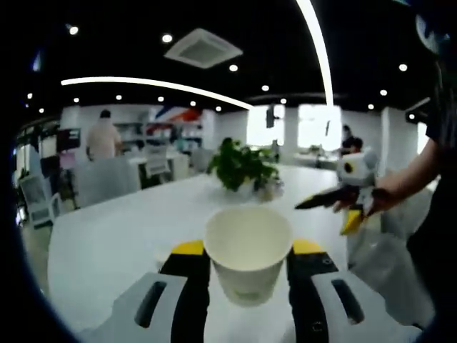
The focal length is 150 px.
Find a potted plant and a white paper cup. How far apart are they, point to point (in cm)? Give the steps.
Potted plant: pixel (238, 164), depth: about 72.9 cm
White paper cup: pixel (246, 278), depth: about 7.8 cm
Difference across the image: about 11.9 cm
Depth difference = 72.9 - 7.8 = 65.1 cm
Straight-line distance = sqrt(difference across the image^2 + depth difference^2) = sqrt(11.9^2 + 65.1^2) = 66.2 cm
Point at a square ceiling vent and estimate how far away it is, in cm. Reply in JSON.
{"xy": [201, 49], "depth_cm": 155.6}
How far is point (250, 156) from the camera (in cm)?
78.0
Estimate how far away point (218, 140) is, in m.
6.63
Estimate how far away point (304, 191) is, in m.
0.97
